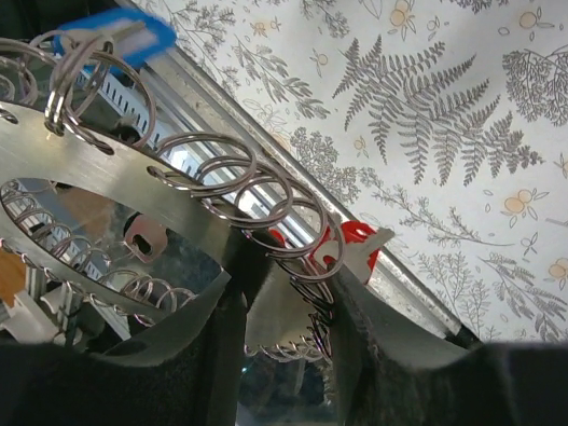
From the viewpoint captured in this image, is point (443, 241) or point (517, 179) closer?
point (517, 179)

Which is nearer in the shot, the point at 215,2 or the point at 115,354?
the point at 115,354

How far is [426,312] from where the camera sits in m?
0.382

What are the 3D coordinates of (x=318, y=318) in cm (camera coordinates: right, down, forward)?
(1.1, 3.5, 14.0)

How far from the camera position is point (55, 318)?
0.893 metres

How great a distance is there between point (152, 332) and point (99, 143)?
2.14 inches

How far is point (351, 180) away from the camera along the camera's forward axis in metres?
0.367

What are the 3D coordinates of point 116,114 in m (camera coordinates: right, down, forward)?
(-0.203, -0.119, 0.512)

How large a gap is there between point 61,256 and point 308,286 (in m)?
0.119

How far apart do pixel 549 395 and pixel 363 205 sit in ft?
1.128

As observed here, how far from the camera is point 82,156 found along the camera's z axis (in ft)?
0.365

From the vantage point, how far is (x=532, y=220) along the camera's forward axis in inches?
11.61

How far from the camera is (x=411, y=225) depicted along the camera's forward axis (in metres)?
0.353

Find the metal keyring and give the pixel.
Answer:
(40,154)

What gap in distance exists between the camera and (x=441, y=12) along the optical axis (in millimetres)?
271

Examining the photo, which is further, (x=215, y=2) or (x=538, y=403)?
(x=215, y=2)

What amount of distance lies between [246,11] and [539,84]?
232mm

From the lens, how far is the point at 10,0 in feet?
1.212
